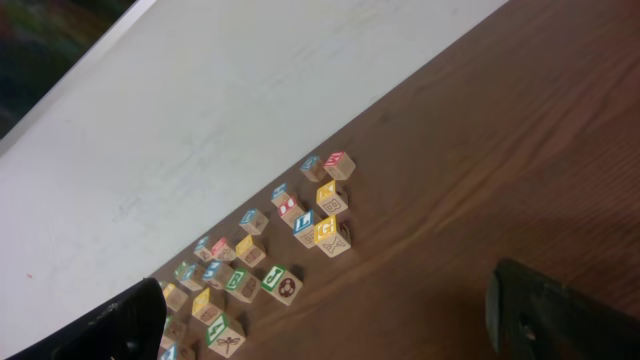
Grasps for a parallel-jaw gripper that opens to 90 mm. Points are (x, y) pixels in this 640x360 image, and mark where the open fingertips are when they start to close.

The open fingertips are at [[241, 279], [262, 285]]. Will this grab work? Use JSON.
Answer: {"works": true}

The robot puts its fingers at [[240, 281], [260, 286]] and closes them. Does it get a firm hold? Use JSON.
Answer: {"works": true}

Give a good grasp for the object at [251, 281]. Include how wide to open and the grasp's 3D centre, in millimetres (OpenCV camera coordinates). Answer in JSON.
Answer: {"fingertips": [[228, 294], [268, 275]], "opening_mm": 74, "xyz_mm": [-91, 140, 423]}

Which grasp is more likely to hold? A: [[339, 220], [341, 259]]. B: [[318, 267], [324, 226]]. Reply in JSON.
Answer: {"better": "A", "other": "blocked"}

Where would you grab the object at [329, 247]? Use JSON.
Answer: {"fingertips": [[339, 261], [341, 218]]}

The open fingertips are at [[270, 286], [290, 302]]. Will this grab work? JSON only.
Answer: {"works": true}

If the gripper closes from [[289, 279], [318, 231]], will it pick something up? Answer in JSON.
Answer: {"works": false, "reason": "finger_hits_object"}

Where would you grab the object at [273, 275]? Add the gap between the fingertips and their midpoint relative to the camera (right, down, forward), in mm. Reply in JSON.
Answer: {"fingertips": [[266, 313], [300, 261]], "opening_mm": 69, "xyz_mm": [-38, 125, 374]}

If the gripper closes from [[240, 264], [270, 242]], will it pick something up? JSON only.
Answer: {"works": true}

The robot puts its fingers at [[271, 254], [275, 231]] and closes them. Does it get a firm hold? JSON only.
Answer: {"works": false, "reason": "misses"}

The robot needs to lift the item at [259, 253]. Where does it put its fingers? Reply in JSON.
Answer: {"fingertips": [[241, 265], [268, 243]]}

